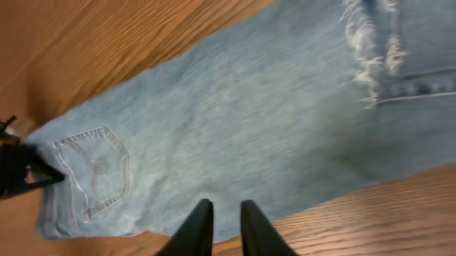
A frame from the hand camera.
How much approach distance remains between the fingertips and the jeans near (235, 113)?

0.174 metres

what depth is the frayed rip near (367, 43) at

0.199 metres

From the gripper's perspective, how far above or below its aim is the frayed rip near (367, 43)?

Up: 0.055 metres

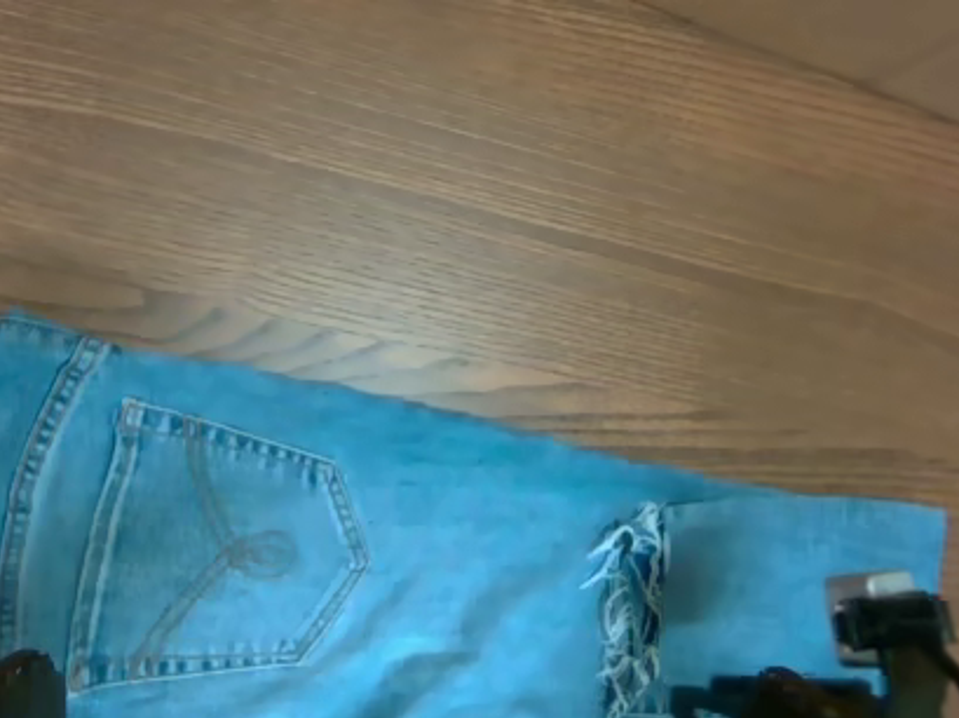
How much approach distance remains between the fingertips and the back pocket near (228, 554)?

0.271 metres

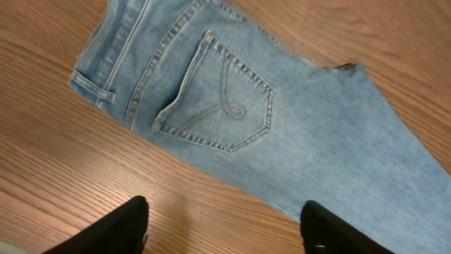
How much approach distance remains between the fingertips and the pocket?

0.236 metres

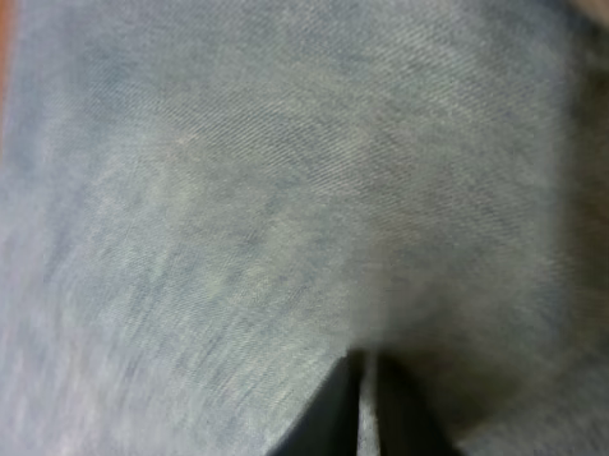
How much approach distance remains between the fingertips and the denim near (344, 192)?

0.007 metres

